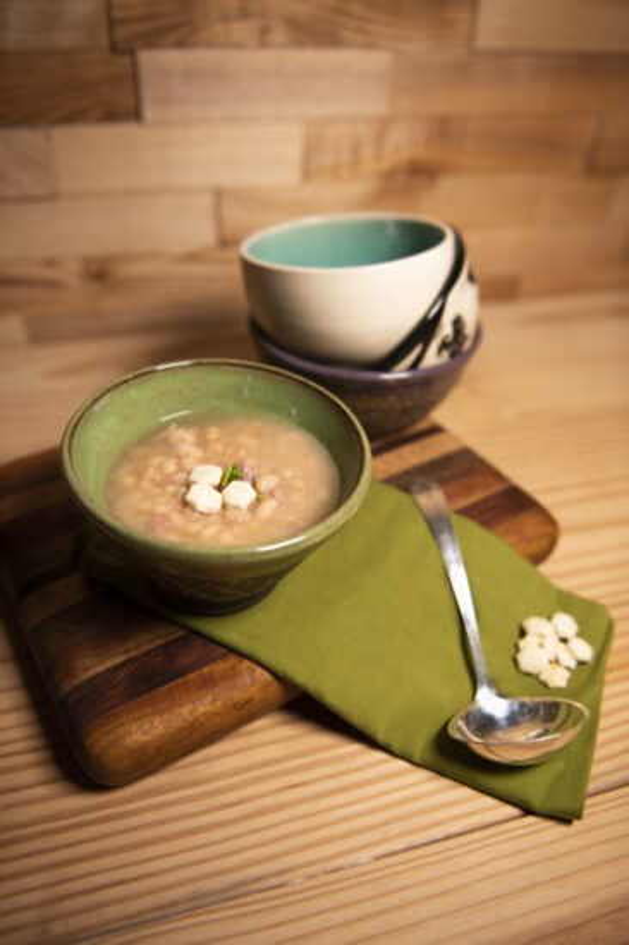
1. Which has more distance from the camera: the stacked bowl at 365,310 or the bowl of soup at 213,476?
stacked bowl
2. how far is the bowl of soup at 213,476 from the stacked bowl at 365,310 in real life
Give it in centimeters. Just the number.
14.7
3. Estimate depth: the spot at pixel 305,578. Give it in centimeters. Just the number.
56.4
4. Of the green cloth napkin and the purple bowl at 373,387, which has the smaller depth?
green cloth napkin
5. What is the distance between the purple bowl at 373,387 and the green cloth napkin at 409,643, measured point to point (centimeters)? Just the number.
16.5
